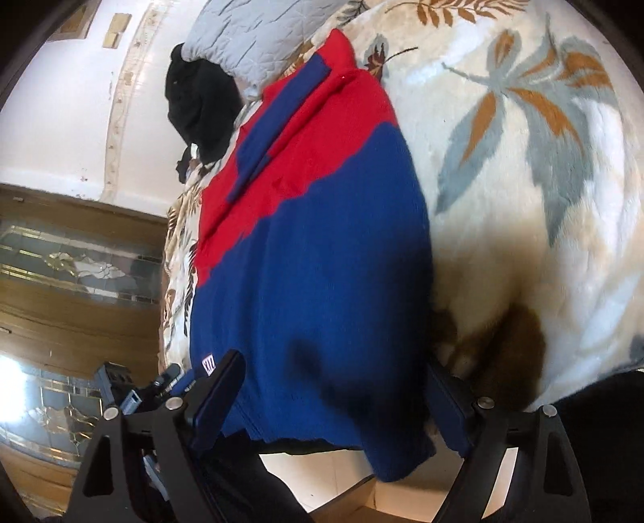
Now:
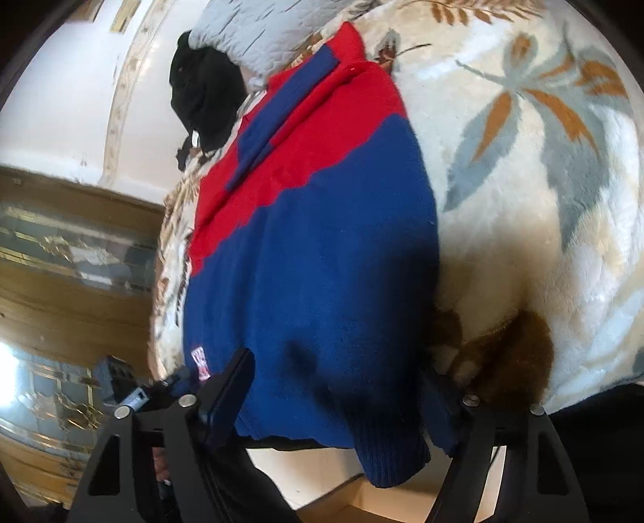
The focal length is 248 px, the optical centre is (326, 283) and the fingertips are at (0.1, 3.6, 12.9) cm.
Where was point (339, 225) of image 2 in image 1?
[335, 234]
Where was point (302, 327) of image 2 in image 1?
[306, 332]
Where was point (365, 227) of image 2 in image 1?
[362, 234]
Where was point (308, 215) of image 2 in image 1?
[305, 226]
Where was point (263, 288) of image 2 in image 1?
[265, 296]
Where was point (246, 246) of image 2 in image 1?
[250, 255]
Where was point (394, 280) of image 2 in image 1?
[389, 284]
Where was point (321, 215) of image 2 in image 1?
[317, 225]
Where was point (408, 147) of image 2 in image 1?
[400, 154]
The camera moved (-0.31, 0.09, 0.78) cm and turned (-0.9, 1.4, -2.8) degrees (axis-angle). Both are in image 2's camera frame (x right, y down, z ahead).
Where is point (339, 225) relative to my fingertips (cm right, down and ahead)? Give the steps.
Match in image 1: (335, 234)
Lens distortion: small
Corrected for the turn = (335, 234) rotated by (0.9, -1.4, 2.8) degrees = (331, 230)
Disparity in x = 331 - 339 = -8 px, too small to triangulate
Depth by eye: about 14.2 cm
Right of the camera = (x - centre x) * depth / focal length = (339 - 326) * 14.2 / 248 = 0.7 cm
Down from the camera = (y - centre y) * depth / focal length = (225 - 283) * 14.2 / 248 = -3.3 cm
Offset = (right, down, depth) - fingertips = (0.7, -3.3, 14.2) - (0.1, 3.6, 12.9) = (0.6, -6.9, 1.3) cm
Would the fingertips close on that exact spot? no
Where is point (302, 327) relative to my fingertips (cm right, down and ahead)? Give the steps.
Match in image 1: (306, 332)
Lens distortion: small
Corrected for the turn = (306, 332) rotated by (0.9, -1.4, 2.8) degrees = (298, 327)
Disparity in x = 298 - 302 = -4 px, too small to triangulate
Depth by eye: about 14.6 cm
Right of the camera = (x - centre x) * depth / focal length = (302 - 326) * 14.6 / 248 = -1.4 cm
Down from the camera = (y - centre y) * depth / focal length = (327 - 283) * 14.6 / 248 = 2.6 cm
Offset = (right, down, depth) - fingertips = (-1.4, 2.6, 14.6) - (0.1, 3.6, 12.9) = (-1.5, -1.0, 1.7) cm
Would the fingertips close on that exact spot? no
